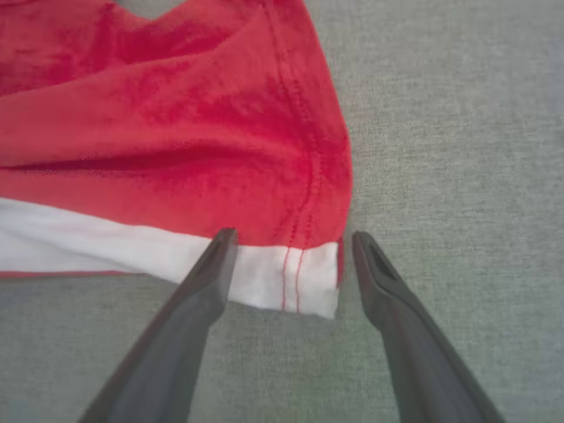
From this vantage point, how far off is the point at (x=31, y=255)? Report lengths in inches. 5
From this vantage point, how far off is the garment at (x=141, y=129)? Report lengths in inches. 5
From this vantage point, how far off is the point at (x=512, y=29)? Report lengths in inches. 5
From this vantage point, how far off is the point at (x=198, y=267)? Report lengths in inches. 3
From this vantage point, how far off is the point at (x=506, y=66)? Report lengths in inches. 5
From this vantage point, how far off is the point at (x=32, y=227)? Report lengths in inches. 5
